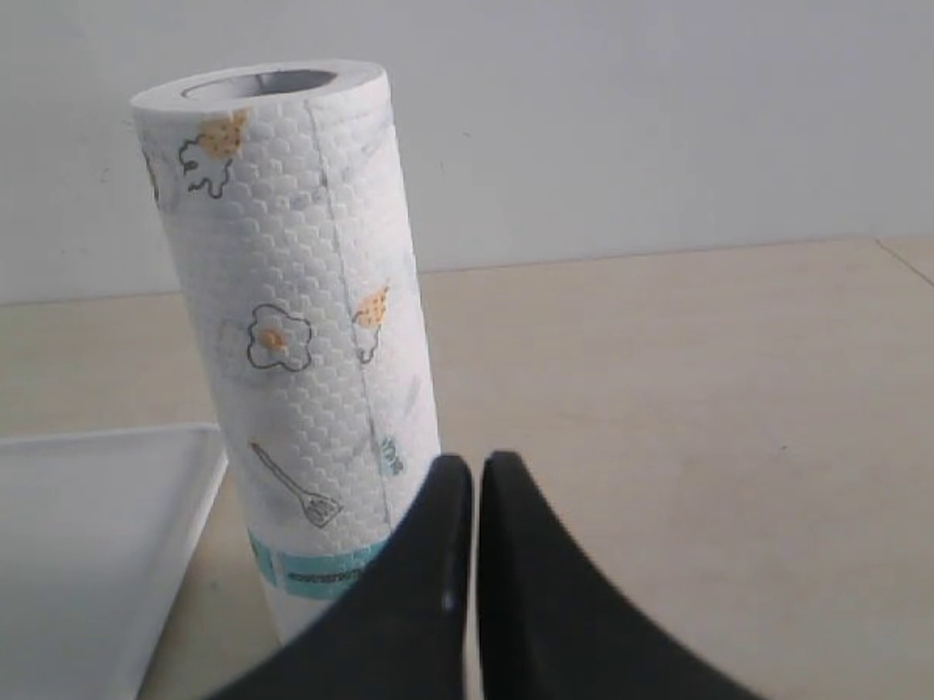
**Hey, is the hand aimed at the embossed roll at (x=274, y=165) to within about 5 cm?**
nope

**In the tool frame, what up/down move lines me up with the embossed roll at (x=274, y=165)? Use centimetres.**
The gripper should go 3.2 cm up.

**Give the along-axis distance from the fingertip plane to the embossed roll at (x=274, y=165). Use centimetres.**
I'd say 12.1 cm.

